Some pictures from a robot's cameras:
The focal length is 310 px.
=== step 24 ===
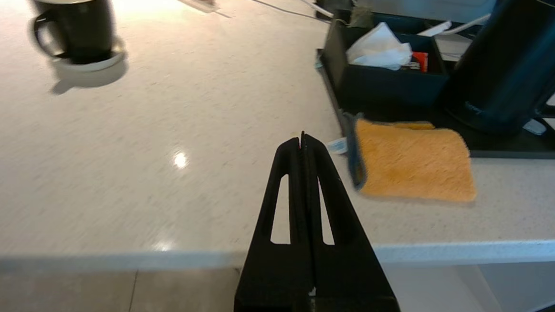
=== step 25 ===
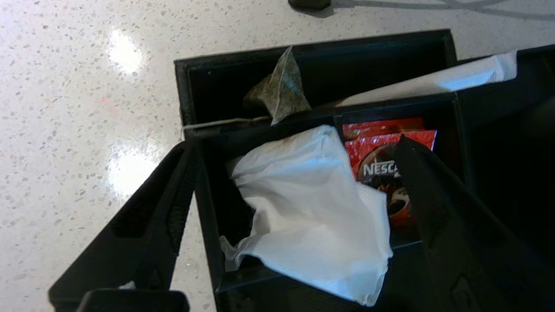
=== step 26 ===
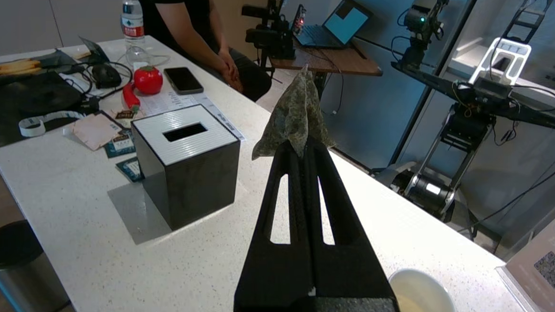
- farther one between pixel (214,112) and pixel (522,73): Pixel (522,73)
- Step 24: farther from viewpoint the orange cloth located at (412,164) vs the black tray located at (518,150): The black tray
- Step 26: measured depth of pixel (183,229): 22 inches
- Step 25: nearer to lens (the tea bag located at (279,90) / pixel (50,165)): The tea bag located at (279,90)
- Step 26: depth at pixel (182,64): 41 inches
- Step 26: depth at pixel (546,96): 42 inches
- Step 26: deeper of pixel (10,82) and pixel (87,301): Pixel (10,82)
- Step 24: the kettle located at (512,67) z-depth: 16 inches
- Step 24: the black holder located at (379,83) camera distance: 17 inches
